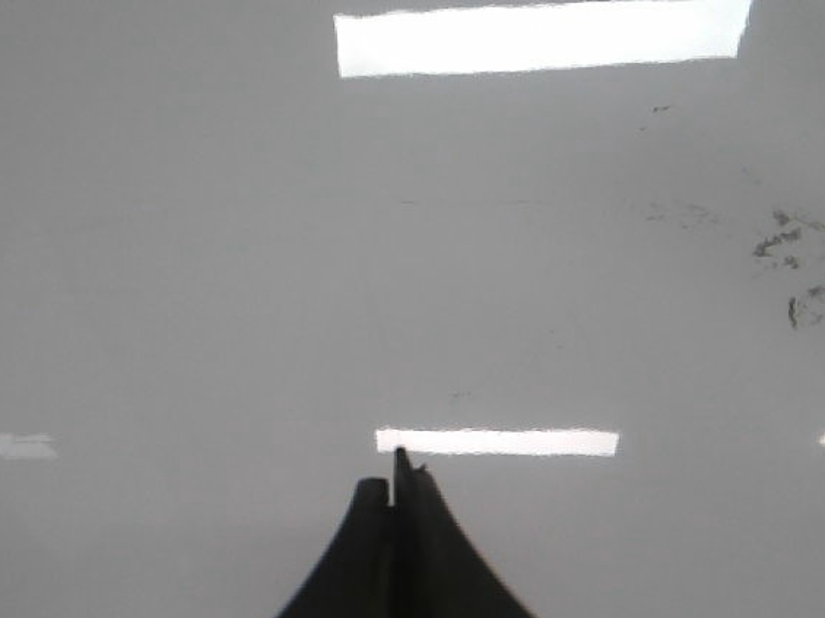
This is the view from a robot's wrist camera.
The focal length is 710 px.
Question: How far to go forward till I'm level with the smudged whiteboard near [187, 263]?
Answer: 247 millimetres

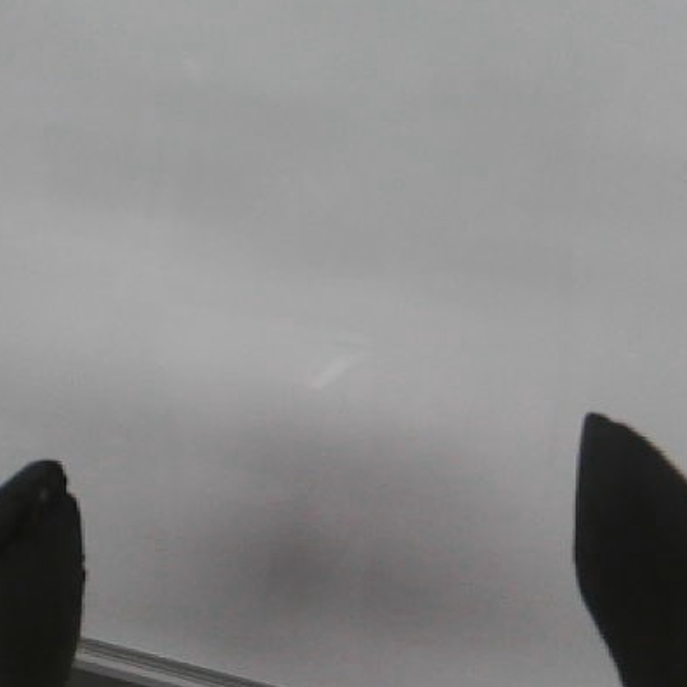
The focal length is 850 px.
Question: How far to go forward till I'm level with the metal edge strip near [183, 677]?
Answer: 176 millimetres

